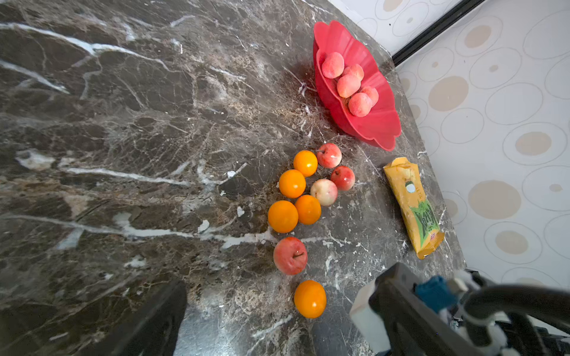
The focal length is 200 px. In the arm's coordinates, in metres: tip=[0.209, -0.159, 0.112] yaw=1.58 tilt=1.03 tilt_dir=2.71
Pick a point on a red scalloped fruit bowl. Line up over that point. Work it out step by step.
Red scalloped fruit bowl: at (379, 123)
Where the gripper would land: (212, 282)
Error right in the picture ≈ 0.311 m
Error up in the picture ≈ 0.281 m
Picture right, in the arm's axes = (cos(yaw), sin(yaw)) = (cos(1.58), sin(1.58)) = (-0.009, 1.000)
Picture up, in the arm's axes = (-sin(yaw), cos(yaw)) = (-1.000, -0.009)
Move = error right × picture right + error up × picture up = 0.311 × (-0.009, 1.000) + 0.281 × (-1.000, -0.009) = (-0.284, 0.308) m
Goal = tip + move = (0.209, -0.159) + (-0.284, 0.308) = (-0.075, 0.149) m
Length of the move = √((-0.284)² + 0.308²) = 0.419 m
Lined up before moving (within 0.02 m)? 0.419 ≥ 0.02, so no
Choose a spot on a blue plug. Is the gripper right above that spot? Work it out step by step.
Blue plug: at (432, 292)
Where the gripper would land: (212, 282)
Error right in the picture ≈ 0.089 m
Error up in the picture ≈ -0.003 m
Picture right, in the arm's axes = (cos(yaw), sin(yaw)) = (cos(1.58), sin(1.58)) = (-0.009, 1.000)
Picture up, in the arm's axes = (-sin(yaw), cos(yaw)) = (-1.000, -0.009)
Move = error right × picture right + error up × picture up = 0.089 × (-0.009, 1.000) + (-0.003) × (-1.000, -0.009) = (0.002, 0.089) m
Goal = tip + move = (0.209, -0.159) + (0.002, 0.089) = (0.211, -0.070) m
Length of the move = √(0.002² + 0.089²) = 0.089 m
Lined up (within 0.02 m)? 0.089 ≥ 0.02, so no
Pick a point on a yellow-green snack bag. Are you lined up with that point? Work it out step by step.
Yellow-green snack bag: at (413, 206)
Where the gripper would land: (212, 282)
Error right in the picture ≈ 0.386 m
Error up in the picture ≈ 0.121 m
Picture right, in the arm's axes = (cos(yaw), sin(yaw)) = (cos(1.58), sin(1.58)) = (-0.009, 1.000)
Picture up, in the arm's axes = (-sin(yaw), cos(yaw)) = (-1.000, -0.009)
Move = error right × picture right + error up × picture up = 0.386 × (-0.009, 1.000) + 0.121 × (-1.000, -0.009) = (-0.124, 0.385) m
Goal = tip + move = (0.209, -0.159) + (-0.124, 0.385) = (0.085, 0.226) m
Length of the move = √((-0.124)² + 0.385²) = 0.404 m
Lined up (within 0.02 m)? 0.404 ≥ 0.02, so no
